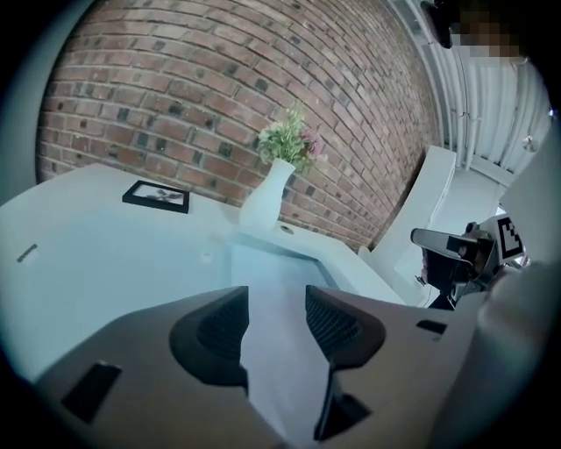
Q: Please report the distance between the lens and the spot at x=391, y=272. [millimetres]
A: It's 915 mm away.
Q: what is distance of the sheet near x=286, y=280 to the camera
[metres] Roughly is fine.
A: Approximately 0.23 m.
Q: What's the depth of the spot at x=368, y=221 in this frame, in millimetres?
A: Maybe 926 mm.
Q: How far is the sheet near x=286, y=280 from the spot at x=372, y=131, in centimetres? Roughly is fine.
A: approx 81 cm
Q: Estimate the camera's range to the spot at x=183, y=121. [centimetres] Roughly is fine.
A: It's roughly 28 cm from the lens.
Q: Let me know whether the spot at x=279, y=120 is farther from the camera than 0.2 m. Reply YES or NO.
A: YES.
